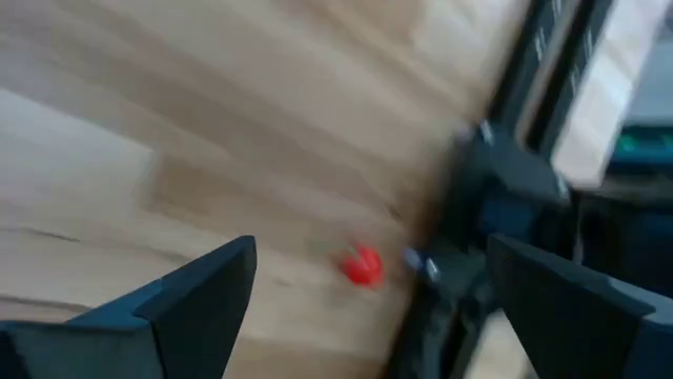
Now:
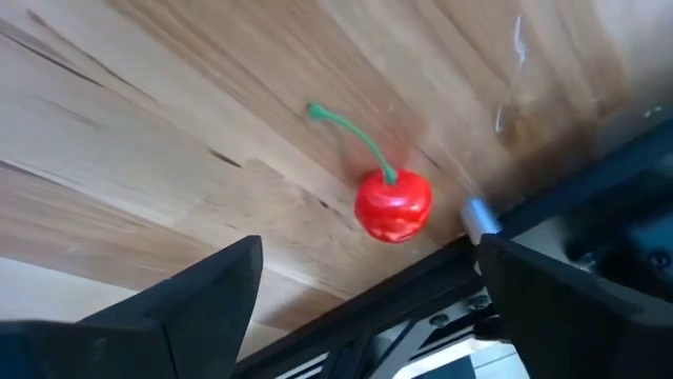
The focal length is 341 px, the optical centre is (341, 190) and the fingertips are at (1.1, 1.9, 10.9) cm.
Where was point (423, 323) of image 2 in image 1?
[428, 340]
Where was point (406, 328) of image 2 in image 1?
[419, 352]
